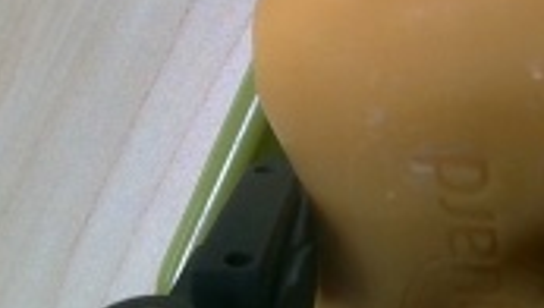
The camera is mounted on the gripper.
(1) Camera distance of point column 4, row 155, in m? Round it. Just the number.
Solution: 0.17
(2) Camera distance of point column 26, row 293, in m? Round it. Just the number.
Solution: 0.18
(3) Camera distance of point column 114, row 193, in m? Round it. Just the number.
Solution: 0.17
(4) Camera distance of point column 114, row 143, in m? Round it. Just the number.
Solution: 0.17
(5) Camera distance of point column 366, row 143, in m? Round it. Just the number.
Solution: 0.08
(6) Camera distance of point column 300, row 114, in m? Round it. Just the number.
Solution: 0.08
